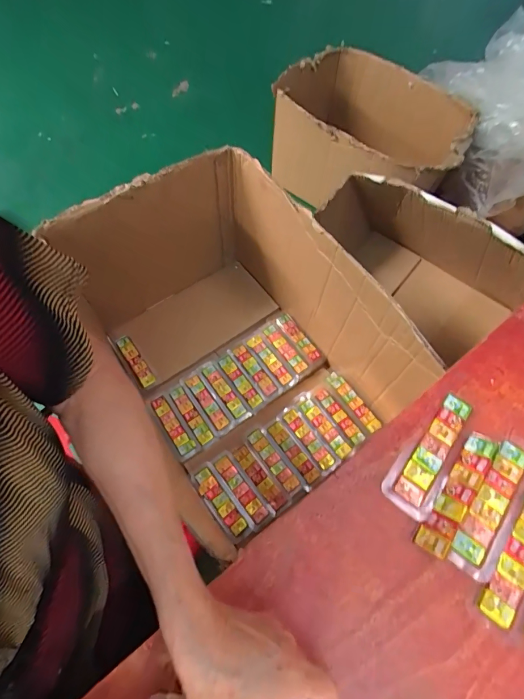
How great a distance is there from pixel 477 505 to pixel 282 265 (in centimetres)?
53.0

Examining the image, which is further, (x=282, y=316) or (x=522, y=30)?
(x=522, y=30)

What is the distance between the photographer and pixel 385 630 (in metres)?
0.31

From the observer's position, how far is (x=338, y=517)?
35.2 centimetres

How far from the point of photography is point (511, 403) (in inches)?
15.83

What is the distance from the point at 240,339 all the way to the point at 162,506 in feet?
1.86

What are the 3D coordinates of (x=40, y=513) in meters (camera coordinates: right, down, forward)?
(-0.162, 0.119, 0.282)

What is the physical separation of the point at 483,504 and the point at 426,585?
8.8 centimetres

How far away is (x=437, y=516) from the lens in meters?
0.34

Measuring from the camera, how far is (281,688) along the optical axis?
0.24m

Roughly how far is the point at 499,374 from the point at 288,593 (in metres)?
0.31

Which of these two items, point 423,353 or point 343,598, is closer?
point 343,598

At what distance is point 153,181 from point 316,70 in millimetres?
940

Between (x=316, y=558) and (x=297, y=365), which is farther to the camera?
(x=297, y=365)

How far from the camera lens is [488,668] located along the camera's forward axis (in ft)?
0.99

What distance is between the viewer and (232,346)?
0.81 meters

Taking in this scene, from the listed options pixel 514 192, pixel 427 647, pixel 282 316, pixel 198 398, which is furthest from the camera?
pixel 514 192

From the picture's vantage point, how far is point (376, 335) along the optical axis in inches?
24.49

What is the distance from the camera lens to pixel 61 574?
0.35 meters

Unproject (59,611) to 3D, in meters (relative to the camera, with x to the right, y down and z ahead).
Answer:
(-0.179, 0.231, 0.340)

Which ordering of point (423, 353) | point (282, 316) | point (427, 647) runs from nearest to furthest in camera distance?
point (427, 647), point (423, 353), point (282, 316)

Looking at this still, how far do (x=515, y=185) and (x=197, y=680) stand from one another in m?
1.39

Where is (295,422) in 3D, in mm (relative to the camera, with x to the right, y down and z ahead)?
(63, 137, 719)
